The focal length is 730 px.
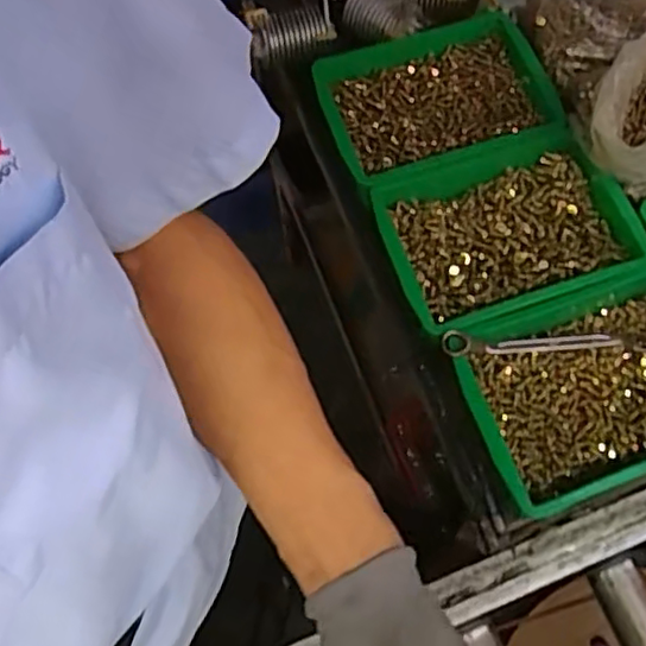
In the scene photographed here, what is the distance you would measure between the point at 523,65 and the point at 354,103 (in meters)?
0.20

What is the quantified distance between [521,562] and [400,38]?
587 mm

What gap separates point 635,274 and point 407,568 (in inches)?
16.70

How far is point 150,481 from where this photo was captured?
349 mm

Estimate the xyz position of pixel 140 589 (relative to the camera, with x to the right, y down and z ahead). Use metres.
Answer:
(-0.089, 0.131, 0.385)

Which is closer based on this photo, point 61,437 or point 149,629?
point 61,437

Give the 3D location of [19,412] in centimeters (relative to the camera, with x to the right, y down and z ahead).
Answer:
(-10.0, 2.9, 25.7)

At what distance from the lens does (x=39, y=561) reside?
297 mm

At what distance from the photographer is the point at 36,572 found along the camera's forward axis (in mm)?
298

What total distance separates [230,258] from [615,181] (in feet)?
1.61

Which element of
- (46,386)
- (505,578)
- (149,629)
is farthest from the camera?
(505,578)

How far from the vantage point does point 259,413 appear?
40.9 centimetres

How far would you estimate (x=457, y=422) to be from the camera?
0.71 m

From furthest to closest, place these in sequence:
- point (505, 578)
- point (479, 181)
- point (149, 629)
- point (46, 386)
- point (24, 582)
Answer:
point (479, 181) → point (505, 578) → point (149, 629) → point (24, 582) → point (46, 386)

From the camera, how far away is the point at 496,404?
702 mm

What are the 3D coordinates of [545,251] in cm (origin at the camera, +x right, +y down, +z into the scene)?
(23.9, -7.9, 76.3)

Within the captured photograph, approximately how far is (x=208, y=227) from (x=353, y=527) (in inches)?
7.45

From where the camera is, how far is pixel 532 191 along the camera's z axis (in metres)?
0.79

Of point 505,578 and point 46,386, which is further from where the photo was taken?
point 505,578

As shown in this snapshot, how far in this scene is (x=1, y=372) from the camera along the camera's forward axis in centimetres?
24.6

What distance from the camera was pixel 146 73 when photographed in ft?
0.98

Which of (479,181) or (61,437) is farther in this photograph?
(479,181)

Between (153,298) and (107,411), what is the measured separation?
11.9 cm
